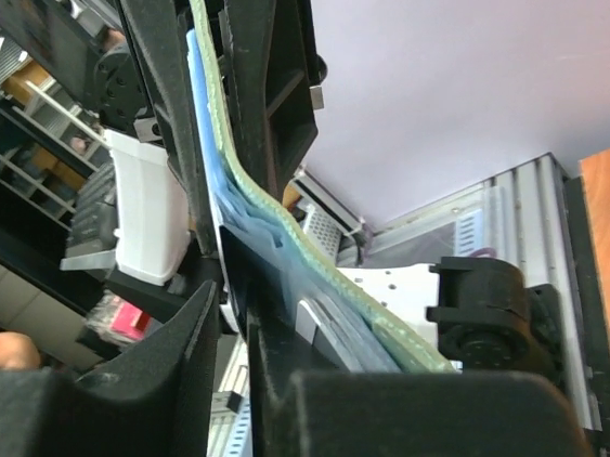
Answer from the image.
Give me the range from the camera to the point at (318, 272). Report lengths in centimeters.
The depth is 8.9 centimeters.
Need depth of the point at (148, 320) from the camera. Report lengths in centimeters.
358.3 centimeters, roughly.
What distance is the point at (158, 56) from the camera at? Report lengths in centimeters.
It's 13.2 centimeters away.
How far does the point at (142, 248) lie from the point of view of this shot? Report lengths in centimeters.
Depth: 40.0 centimeters.
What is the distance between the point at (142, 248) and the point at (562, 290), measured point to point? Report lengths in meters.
About 0.418 meters.
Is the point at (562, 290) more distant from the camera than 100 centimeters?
nope
